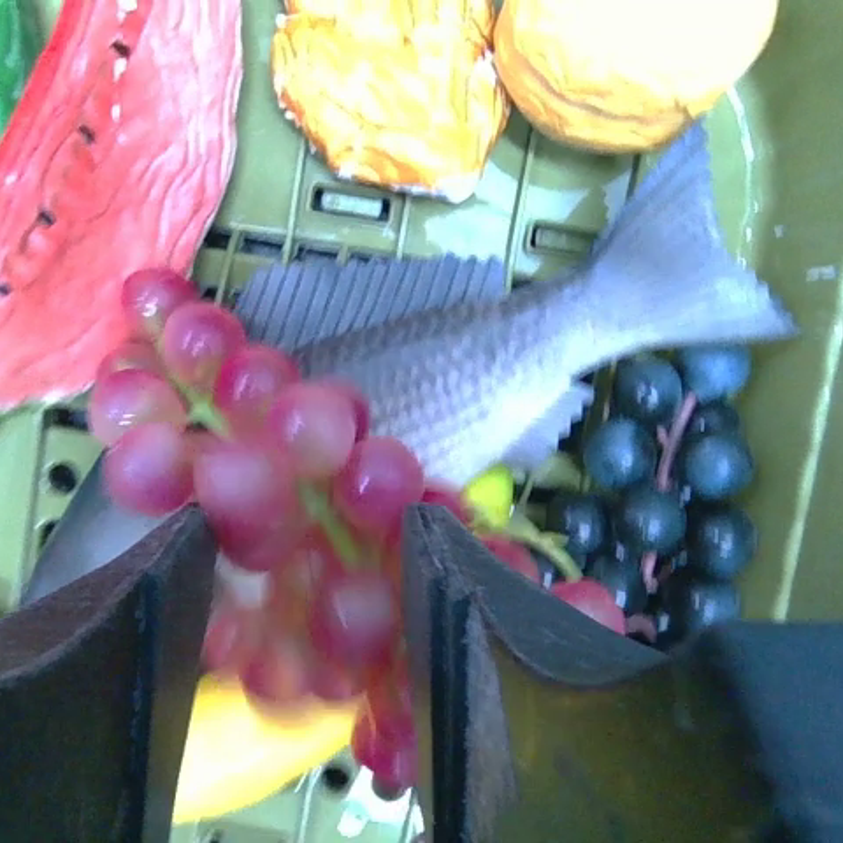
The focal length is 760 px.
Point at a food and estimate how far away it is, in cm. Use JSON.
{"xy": [613, 65], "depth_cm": 16.7}
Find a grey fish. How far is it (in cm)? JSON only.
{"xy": [464, 355], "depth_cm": 18.3}
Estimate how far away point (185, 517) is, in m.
0.13
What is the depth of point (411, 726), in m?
0.14
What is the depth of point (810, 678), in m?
0.03
